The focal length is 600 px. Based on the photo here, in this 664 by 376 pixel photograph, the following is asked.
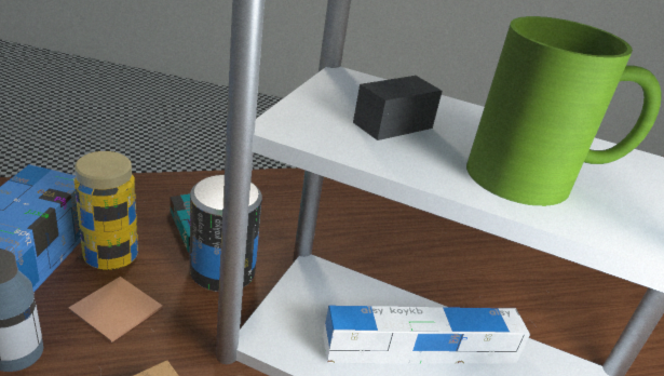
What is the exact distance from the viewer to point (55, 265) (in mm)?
643

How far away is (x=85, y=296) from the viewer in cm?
61.8

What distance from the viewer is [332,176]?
0.436 meters

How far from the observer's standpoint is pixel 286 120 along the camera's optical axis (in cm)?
47.3

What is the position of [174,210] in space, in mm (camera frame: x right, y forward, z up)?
(-195, 738, -27)

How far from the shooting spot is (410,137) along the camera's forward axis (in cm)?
47.8

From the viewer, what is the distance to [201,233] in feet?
2.009

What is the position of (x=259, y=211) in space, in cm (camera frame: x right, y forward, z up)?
(-7.6, 62.6, -2.4)

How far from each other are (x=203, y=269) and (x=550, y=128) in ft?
1.278

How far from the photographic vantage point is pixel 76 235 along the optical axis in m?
0.674

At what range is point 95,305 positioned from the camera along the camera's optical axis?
0.605m

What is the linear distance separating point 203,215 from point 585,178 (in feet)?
1.140

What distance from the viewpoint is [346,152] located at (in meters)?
0.442

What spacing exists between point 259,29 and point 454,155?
17.2 centimetres

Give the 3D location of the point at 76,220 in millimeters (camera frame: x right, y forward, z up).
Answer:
(-289, 668, -37)
